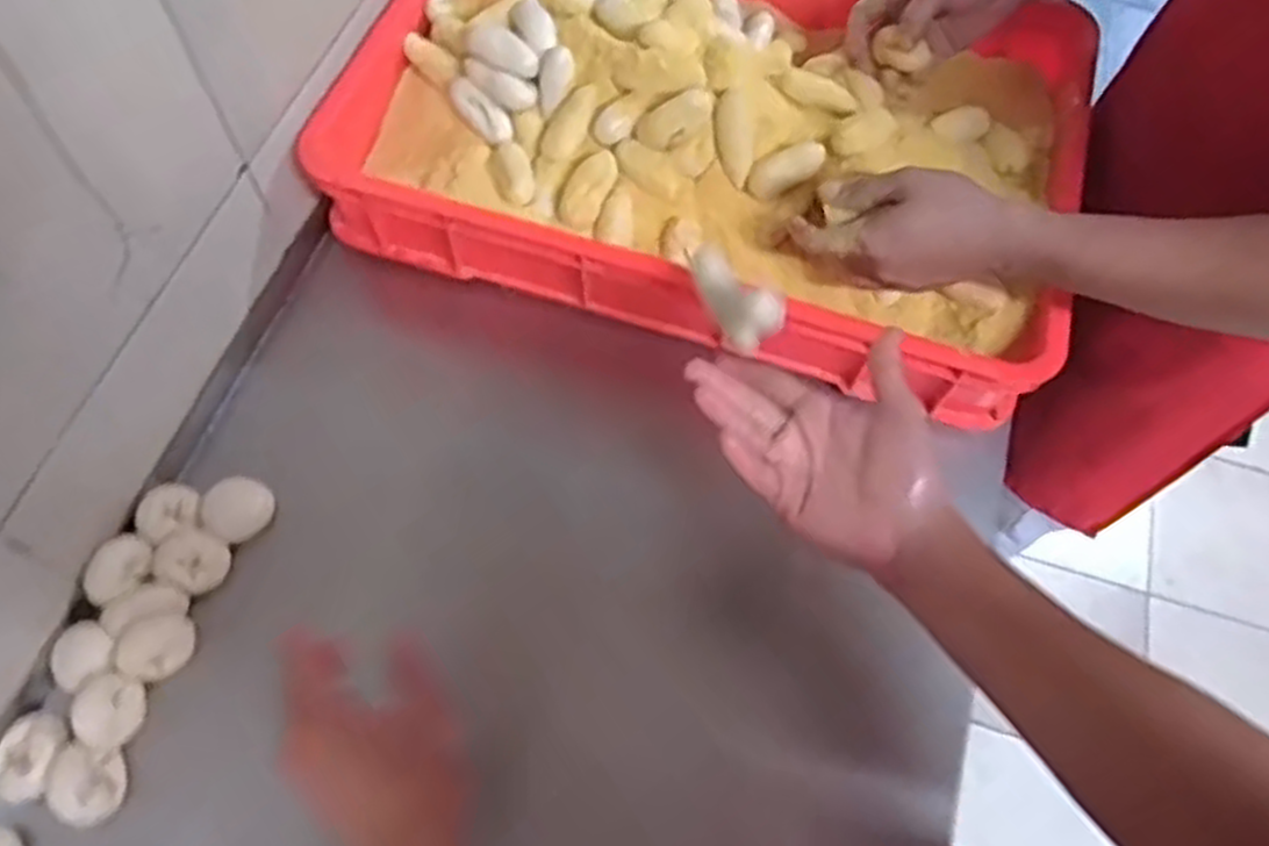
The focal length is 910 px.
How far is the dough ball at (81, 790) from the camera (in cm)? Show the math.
Edge pixels: (76, 742), (76, 828)
Real size ≈ 5.4 cm
Size in pixels = 828 − 742 = 86 px
Depth = focal length × real size ÷ size in pixels = 910 × 5.4 ÷ 86 = 57.1 cm
